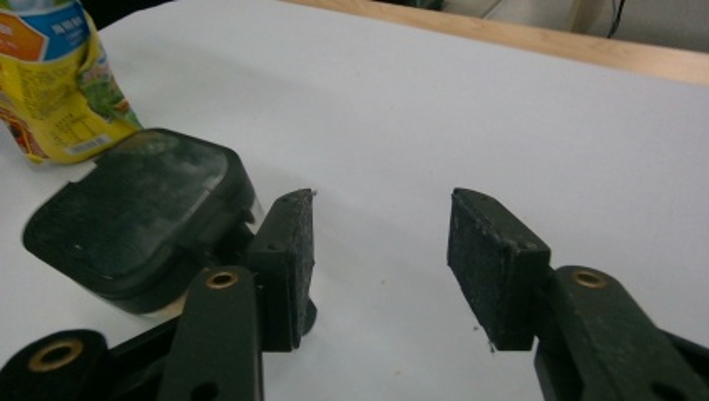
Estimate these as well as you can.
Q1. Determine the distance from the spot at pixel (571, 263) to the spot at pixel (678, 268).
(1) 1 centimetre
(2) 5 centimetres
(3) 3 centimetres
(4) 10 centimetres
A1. 2

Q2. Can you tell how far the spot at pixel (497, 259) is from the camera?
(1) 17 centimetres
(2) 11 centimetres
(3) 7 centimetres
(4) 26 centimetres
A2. 3

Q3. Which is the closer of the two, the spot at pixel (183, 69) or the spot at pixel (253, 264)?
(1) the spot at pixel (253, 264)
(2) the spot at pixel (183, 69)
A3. 1

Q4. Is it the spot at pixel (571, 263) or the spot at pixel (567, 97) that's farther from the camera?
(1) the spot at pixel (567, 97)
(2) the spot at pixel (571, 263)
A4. 1

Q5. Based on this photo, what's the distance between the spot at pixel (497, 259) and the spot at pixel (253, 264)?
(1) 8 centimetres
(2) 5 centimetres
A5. 2

